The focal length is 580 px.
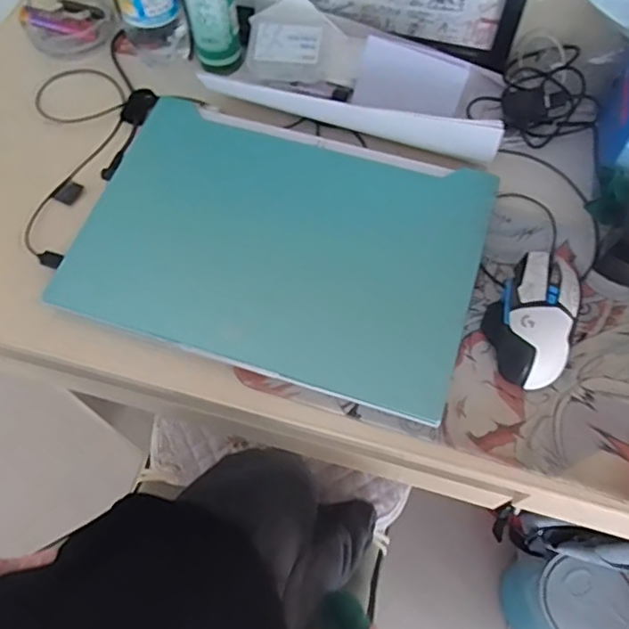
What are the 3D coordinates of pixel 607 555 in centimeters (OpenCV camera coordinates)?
(40.0, 32.9, 79.3)

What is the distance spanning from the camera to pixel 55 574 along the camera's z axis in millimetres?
484

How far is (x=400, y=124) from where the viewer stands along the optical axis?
573mm

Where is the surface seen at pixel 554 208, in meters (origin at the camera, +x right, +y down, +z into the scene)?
(0.232, -0.103, 0.561)

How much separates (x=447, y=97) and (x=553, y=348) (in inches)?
10.52

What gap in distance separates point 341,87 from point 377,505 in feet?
1.736

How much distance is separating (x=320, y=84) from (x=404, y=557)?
91.2 cm

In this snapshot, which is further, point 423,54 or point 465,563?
point 465,563

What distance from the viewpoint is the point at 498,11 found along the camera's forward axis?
56.5 centimetres

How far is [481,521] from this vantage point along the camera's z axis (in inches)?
44.04

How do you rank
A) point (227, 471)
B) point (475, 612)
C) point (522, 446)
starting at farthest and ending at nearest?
point (475, 612) → point (227, 471) → point (522, 446)

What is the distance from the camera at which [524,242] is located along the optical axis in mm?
550

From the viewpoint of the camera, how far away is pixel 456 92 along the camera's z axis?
0.562m

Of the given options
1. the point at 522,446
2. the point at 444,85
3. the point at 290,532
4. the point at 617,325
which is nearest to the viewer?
the point at 522,446

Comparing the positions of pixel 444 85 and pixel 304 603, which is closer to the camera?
pixel 304 603

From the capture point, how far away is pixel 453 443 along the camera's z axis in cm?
46.5

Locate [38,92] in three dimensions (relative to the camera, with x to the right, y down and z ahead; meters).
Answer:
(-0.300, -0.242, 0.631)

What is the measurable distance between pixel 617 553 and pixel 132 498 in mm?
634

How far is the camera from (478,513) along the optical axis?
1.126 metres

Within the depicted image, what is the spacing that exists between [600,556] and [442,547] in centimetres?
37.7

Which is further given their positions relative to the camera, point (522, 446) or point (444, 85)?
point (444, 85)

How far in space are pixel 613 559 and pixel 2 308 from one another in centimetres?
82.0

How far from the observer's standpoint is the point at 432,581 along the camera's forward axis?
3.684 feet
